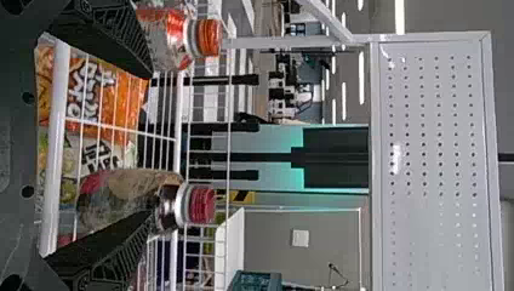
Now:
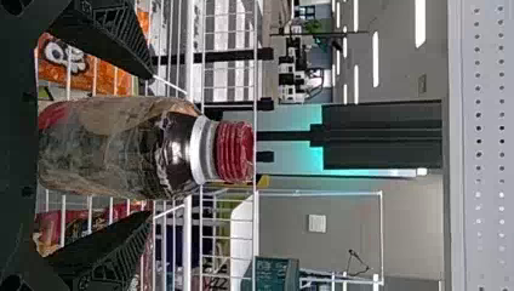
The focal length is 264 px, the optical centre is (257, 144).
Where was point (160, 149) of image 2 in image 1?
[157, 208]
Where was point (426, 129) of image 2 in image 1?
hidden
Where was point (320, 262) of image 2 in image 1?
[303, 276]
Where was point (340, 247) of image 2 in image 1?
[321, 261]
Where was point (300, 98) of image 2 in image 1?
[289, 113]
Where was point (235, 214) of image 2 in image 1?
[220, 230]
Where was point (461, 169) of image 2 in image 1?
[381, 205]
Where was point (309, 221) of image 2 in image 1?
[293, 236]
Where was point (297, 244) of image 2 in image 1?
[281, 258]
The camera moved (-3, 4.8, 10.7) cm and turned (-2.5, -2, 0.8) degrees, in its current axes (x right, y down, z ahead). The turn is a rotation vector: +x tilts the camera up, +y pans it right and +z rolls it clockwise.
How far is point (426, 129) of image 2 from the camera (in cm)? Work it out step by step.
In image 1: hidden, so can't triangulate
Depth by eye ≈ 117.8 cm
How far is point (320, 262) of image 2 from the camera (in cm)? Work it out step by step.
In image 1: (303, 276)
Lens distortion: small
With the camera's turn undone = (303, 276) rotated by (2.5, 2, -0.8) degrees = (313, 262)
Shift in x = 313 - 320 = -7 px, too small to triangulate
Depth by eye ≈ 196.8 cm
